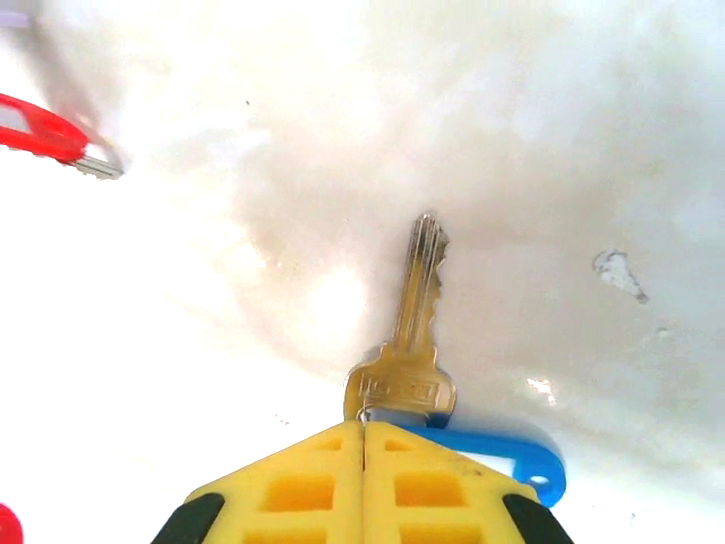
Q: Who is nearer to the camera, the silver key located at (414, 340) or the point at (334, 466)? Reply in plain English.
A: Of the silver key located at (414, 340) and the point at (334, 466), the shallower in depth is the point at (334, 466).
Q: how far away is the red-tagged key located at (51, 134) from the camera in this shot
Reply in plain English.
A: The distance between the camera and the red-tagged key located at (51, 134) comes out to 3.8 inches.
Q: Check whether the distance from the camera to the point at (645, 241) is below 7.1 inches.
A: yes
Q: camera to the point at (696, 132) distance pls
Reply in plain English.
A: The distance from the camera to the point at (696, 132) is 2.9 inches.
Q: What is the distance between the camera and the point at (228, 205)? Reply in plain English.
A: The point at (228, 205) sits 3.9 inches from the camera.
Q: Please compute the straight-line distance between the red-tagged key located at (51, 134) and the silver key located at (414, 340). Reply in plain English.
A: The distance separating the red-tagged key located at (51, 134) and the silver key located at (414, 340) is roughly 3.6 inches.
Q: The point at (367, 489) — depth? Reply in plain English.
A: The distance between the camera and the point at (367, 489) comes out to 2.6 inches.
